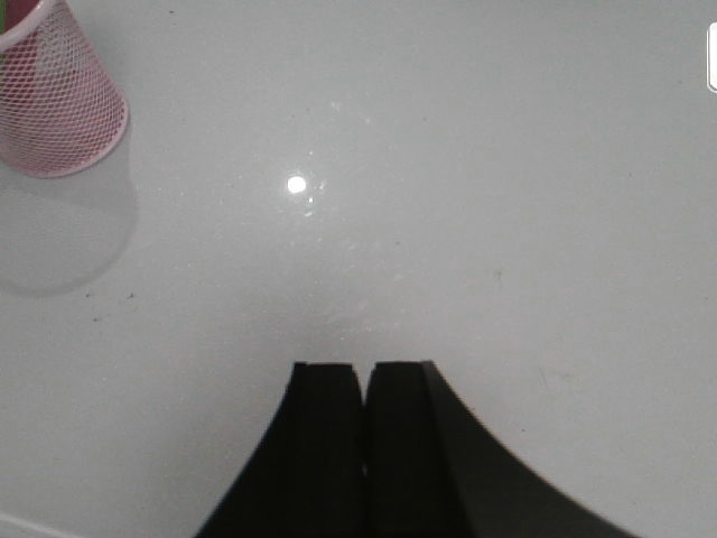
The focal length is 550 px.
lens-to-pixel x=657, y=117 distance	34.6 cm
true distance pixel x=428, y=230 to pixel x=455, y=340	6.6 cm
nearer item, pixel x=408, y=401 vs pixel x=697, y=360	pixel x=408, y=401
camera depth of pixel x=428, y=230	31.5 cm
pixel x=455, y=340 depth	28.7 cm
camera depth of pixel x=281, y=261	30.8 cm
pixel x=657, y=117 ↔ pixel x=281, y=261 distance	24.9 cm
